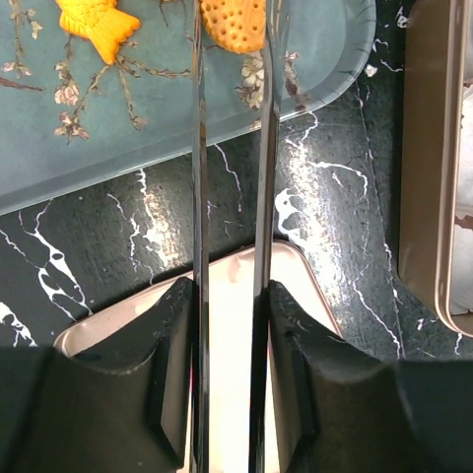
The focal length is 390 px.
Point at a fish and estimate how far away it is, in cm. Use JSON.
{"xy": [96, 20], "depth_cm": 19.8}
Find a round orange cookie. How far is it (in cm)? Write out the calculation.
Pixel: (234, 22)
Edge pixels: (205, 26), (264, 26)
Size in the image = 264 - 205 = 59 px
Real size ≈ 3.1 cm
Distance from the camera = focal length × real size / size in the image = 390 × 3.1 / 59 = 20.5 cm
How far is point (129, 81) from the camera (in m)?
0.22
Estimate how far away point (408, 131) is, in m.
0.22
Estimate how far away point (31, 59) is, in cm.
21.7
